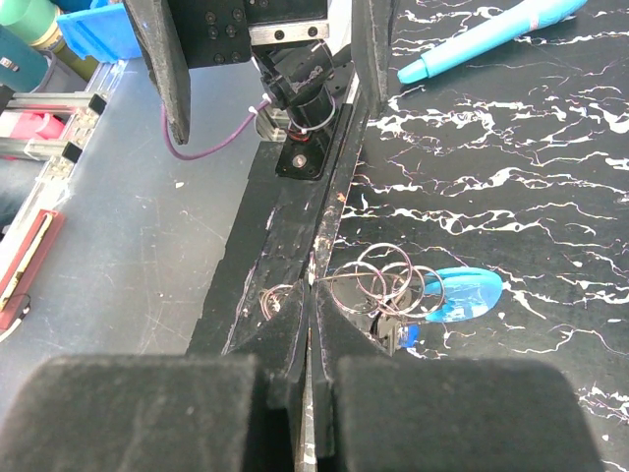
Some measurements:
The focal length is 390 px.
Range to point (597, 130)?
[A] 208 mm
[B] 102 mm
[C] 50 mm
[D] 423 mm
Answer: D
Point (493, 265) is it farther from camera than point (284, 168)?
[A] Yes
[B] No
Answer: B
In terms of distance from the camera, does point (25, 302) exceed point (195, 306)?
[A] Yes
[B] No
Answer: A
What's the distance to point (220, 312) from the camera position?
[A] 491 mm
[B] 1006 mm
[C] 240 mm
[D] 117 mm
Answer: A
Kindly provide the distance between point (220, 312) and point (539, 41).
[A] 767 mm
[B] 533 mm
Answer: B
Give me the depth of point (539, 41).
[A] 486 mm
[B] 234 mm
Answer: A
